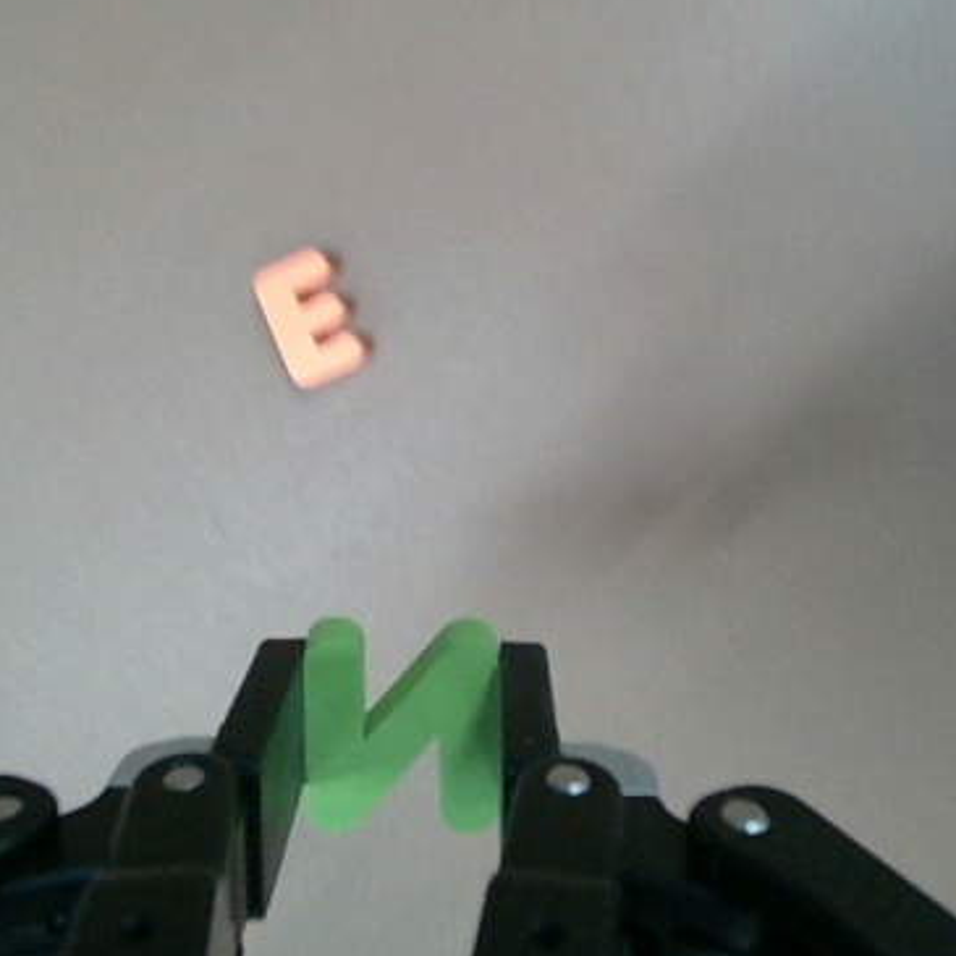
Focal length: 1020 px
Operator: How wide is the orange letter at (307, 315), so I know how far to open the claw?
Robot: I'd say 2.0 cm.
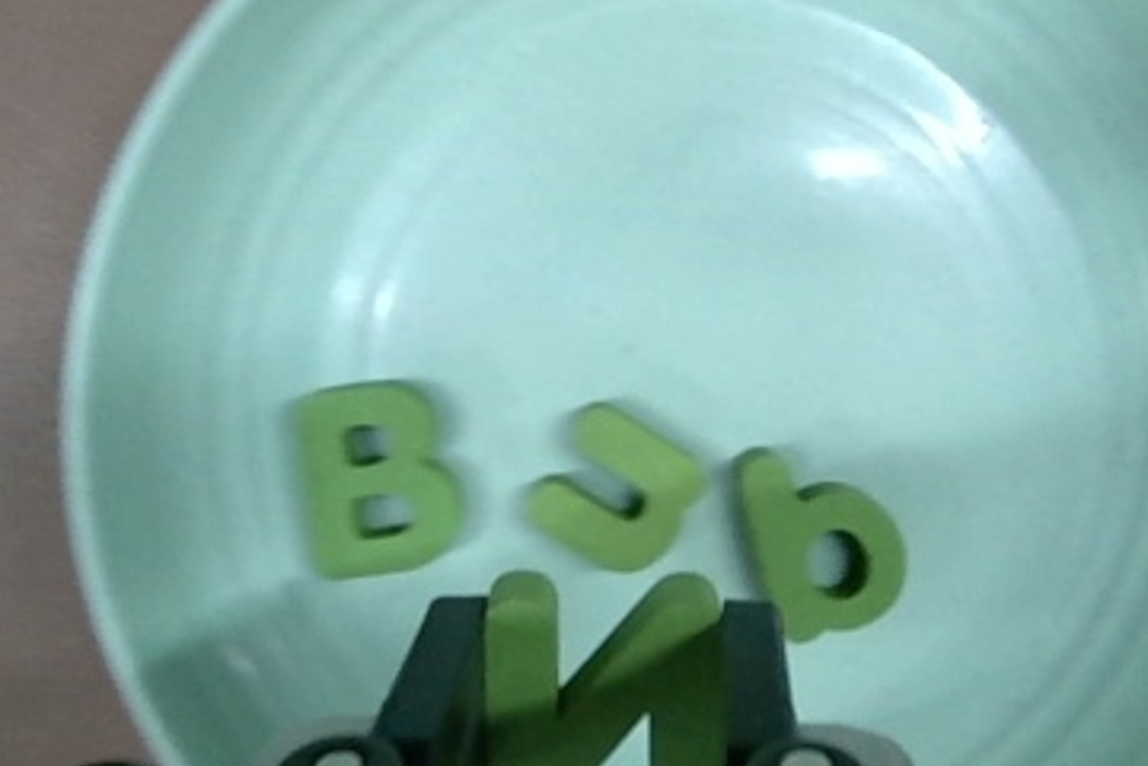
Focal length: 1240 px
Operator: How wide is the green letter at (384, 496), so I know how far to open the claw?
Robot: I'd say 2.2 cm.
